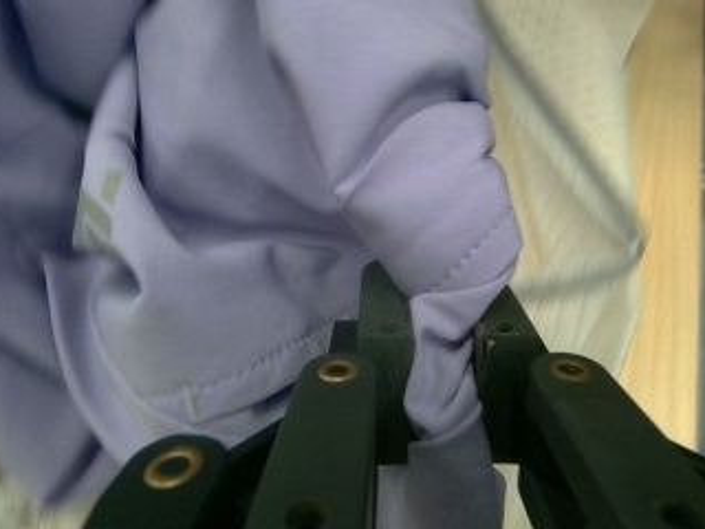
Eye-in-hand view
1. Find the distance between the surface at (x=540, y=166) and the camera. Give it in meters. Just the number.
0.189
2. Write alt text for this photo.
A dark robotic gripper pinches a bunched-up piece of lavender fabric, with a whitish material and a light wood surface behind it.
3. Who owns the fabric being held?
The photo doesn't show who owns it, so I can't tell.
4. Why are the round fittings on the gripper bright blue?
They aren't blue; they're brass-coloured.
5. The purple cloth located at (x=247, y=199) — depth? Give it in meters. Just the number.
0.106
